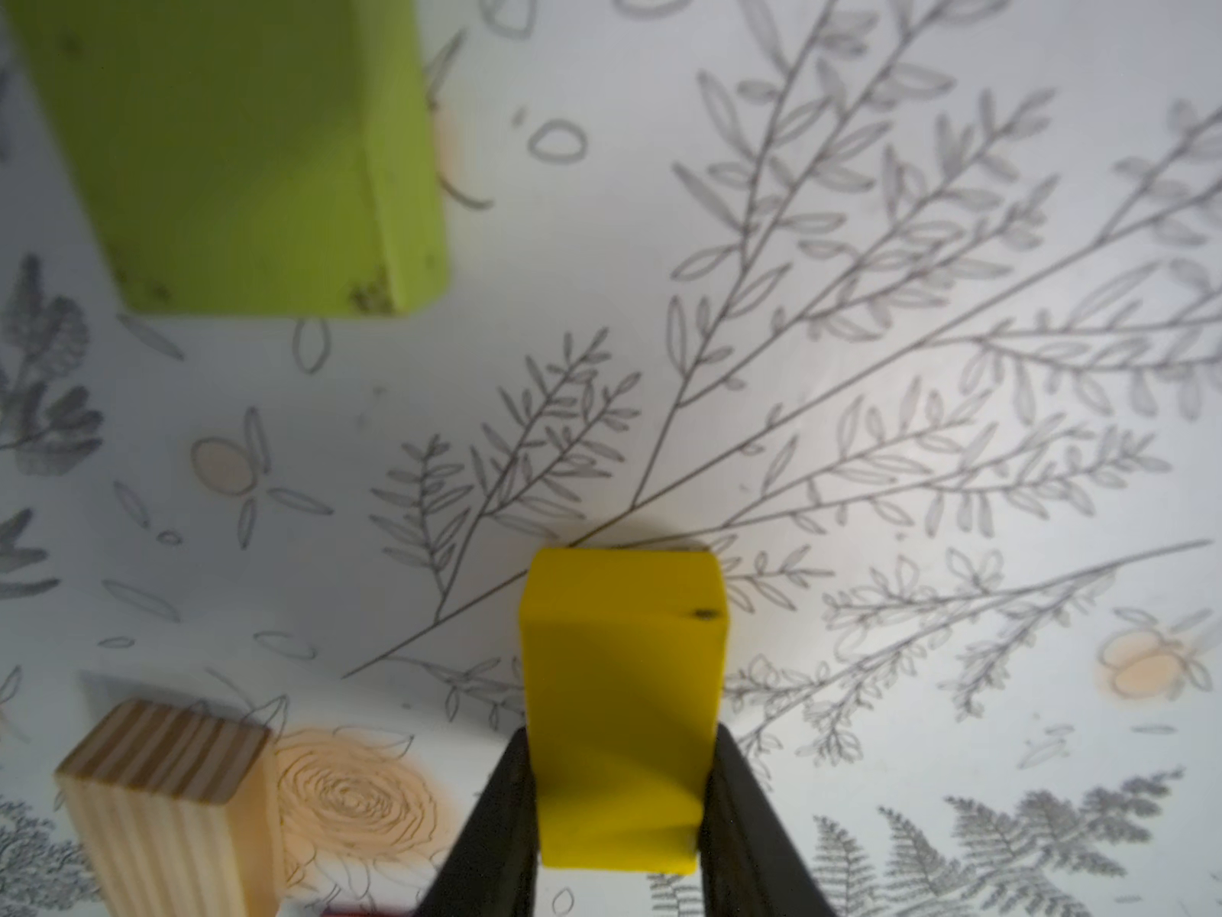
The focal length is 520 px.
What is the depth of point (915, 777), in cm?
9.8
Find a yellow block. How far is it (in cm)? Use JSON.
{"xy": [622, 616], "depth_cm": 6.7}
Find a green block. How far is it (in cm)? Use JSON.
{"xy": [240, 119], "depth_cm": 4.4}
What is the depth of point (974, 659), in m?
0.084
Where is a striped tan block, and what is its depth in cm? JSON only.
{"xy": [169, 778], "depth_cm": 9.2}
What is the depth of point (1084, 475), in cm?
6.9
